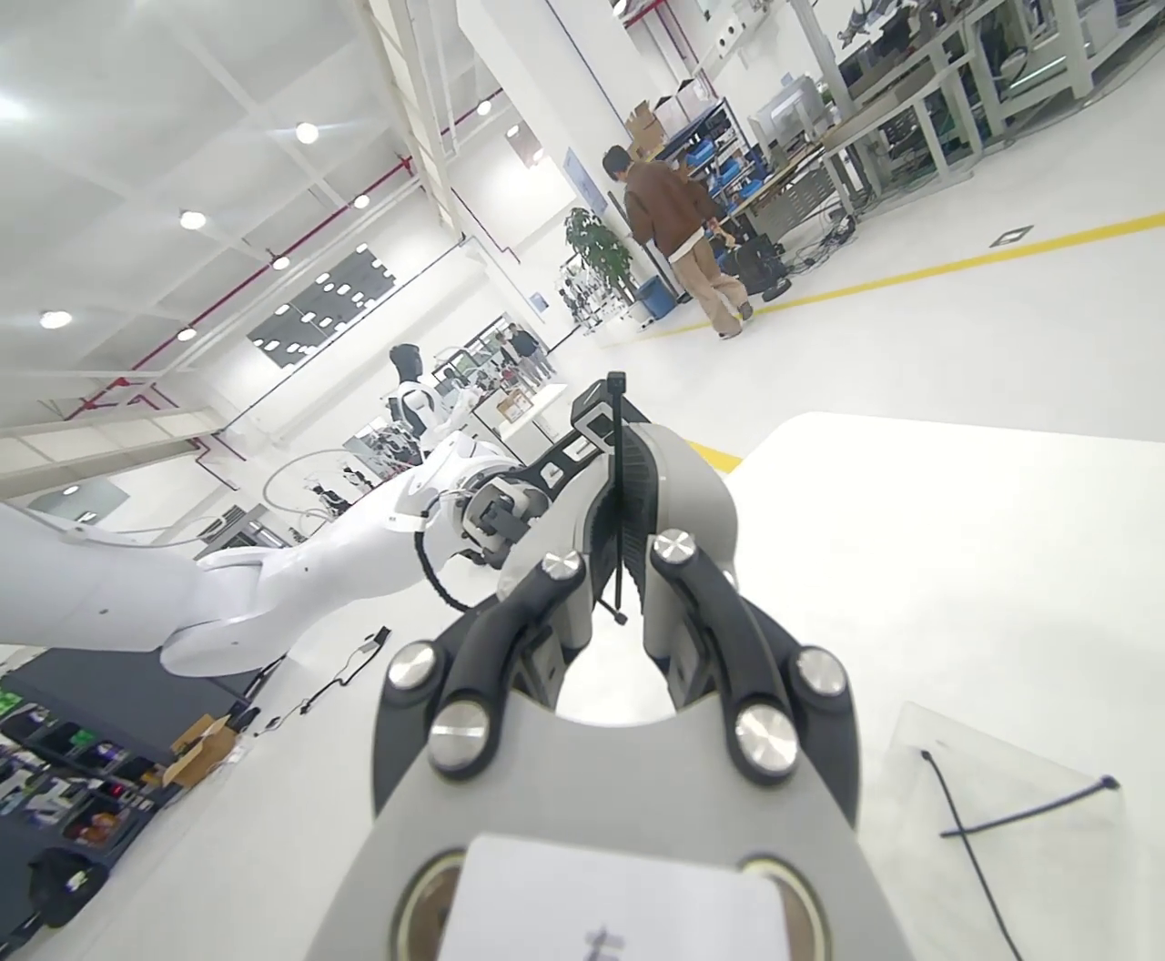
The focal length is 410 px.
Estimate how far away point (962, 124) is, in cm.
276.0
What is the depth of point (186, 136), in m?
3.721
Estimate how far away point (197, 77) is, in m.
3.432
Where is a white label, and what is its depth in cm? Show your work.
Pixel: (528, 899)
Edges: (455, 898), (779, 898)
Size in the image = 779 − 455 = 324 px
Actual size ≈ 3.5 cm
Depth = focal length × actual size / size in the image = 410 × 3.5 / 324 = 4.4 cm
